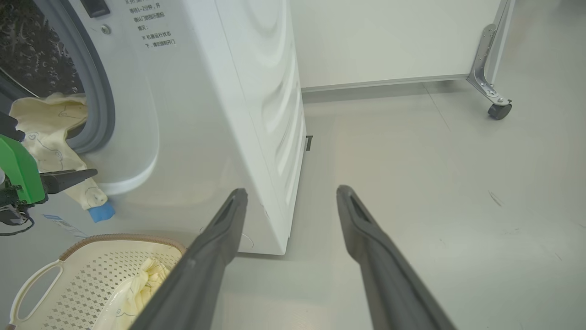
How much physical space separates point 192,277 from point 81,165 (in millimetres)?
418

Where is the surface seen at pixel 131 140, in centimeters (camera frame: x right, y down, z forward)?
(-22.1, -3.4, 30.7)

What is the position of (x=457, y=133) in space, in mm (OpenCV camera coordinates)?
(501, -98, 683)

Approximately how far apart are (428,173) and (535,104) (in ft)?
1.68

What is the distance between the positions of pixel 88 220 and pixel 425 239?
2.347 feet

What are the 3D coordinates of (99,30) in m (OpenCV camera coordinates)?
(-0.181, -0.126, 0.203)

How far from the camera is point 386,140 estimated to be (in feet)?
2.33

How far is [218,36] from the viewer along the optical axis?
0.21 m

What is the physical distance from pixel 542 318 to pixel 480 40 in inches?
30.69

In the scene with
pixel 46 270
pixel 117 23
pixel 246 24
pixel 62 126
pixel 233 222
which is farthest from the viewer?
pixel 46 270

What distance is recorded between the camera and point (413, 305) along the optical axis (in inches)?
2.44

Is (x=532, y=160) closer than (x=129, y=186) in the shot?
No

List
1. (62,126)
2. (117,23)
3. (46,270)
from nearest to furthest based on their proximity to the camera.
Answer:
1. (117,23)
2. (62,126)
3. (46,270)

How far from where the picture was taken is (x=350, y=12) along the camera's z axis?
690 millimetres

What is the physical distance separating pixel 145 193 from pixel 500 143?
869 millimetres

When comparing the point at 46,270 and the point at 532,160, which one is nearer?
the point at 46,270

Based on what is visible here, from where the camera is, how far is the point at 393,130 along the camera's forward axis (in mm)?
740

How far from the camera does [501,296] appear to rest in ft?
1.22

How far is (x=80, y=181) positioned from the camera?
1.077ft

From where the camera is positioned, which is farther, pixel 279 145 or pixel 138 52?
pixel 279 145

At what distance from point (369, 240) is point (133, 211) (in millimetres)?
465

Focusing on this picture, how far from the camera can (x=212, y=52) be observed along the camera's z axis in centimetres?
20.0

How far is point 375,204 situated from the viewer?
0.55 m
